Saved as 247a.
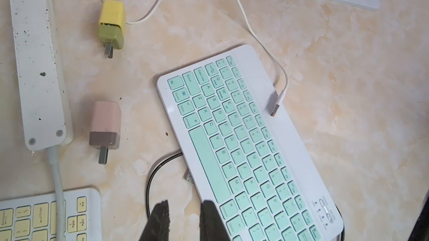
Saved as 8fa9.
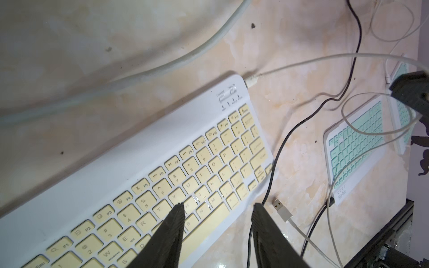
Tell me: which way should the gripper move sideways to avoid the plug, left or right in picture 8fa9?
Left
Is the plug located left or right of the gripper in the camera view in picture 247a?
Left
